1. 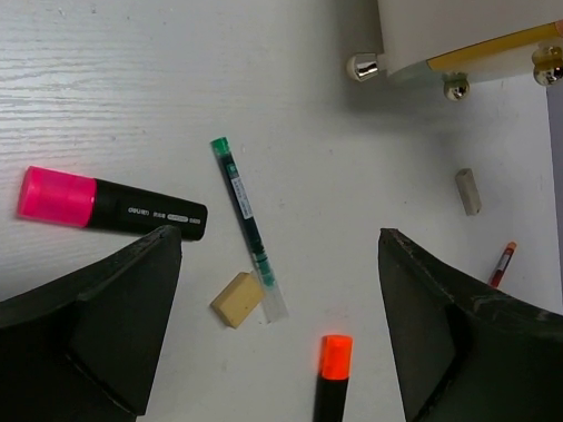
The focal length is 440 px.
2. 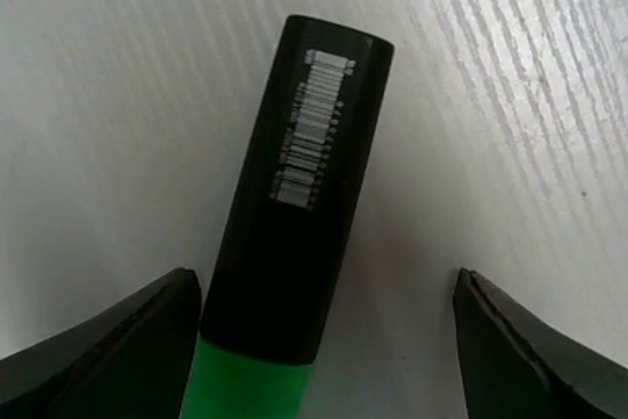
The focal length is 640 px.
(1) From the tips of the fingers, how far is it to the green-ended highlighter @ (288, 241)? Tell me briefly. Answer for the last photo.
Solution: My estimate: 1.9 cm.
